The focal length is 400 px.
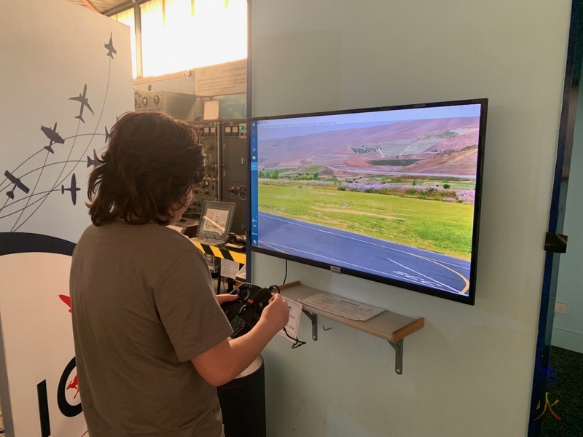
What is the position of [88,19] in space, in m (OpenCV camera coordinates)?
(-0.86, -0.85, 1.69)

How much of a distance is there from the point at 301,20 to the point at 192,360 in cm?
140

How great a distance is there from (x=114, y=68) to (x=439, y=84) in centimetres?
142

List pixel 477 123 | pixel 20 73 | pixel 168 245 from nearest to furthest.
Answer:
pixel 168 245 < pixel 477 123 < pixel 20 73

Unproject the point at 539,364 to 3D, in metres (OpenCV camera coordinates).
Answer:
(0.73, 0.43, 1.17)

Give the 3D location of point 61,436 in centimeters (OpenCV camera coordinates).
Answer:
(-96, 92, 167)

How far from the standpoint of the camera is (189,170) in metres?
0.94

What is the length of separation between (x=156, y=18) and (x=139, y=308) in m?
4.54

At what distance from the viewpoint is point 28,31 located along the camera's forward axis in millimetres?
1459

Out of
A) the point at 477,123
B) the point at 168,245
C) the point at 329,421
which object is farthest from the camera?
the point at 329,421

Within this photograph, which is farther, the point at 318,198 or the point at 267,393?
the point at 267,393

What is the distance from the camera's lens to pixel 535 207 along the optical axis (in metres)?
1.14

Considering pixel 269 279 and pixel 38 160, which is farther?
pixel 269 279

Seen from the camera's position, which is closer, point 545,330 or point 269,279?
point 545,330

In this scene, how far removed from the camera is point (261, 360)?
191cm

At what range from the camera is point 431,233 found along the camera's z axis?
1231mm

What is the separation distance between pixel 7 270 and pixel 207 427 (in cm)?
99

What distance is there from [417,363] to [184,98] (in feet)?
9.14

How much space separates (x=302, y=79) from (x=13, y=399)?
1.67 m

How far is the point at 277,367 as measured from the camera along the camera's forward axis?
78.5 inches

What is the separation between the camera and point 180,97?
129 inches

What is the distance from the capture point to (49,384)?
5.27 ft

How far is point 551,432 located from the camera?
205 cm
